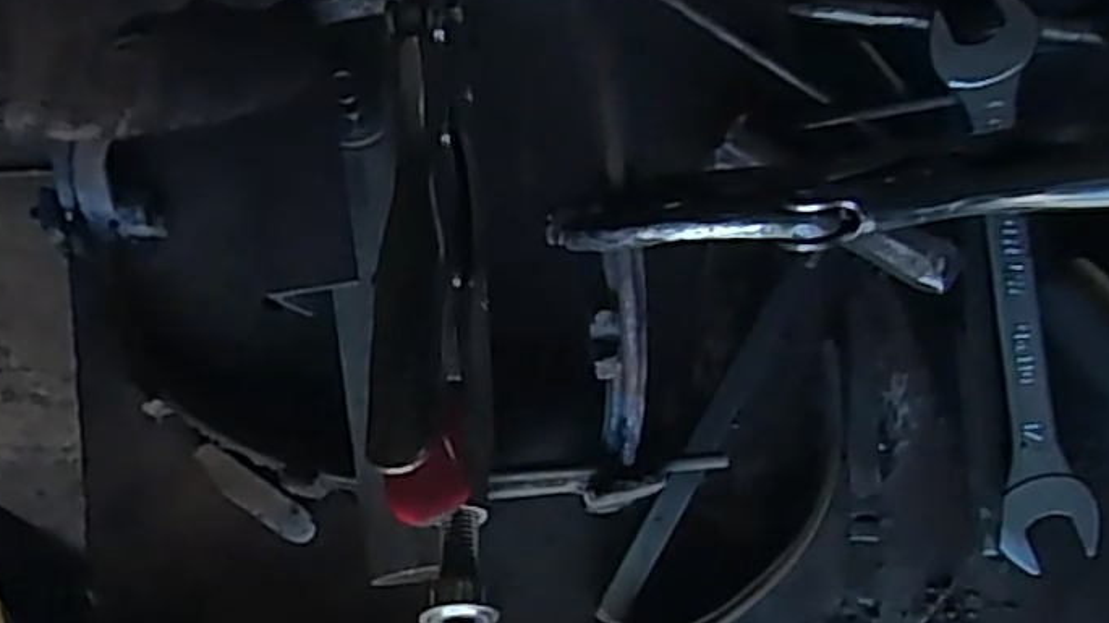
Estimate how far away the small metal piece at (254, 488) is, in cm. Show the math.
Edge pixels: (194, 451), (314, 538)
Physical size ≈ 5.0 cm
Size in the image = √((314 − 194)² + (538 − 451)²) = 148 px
Focal length ≈ 1020 px
Distance from the camera = focal length × physical size / size in the image = 1020 × 5.0 / 148 = 34.5 cm
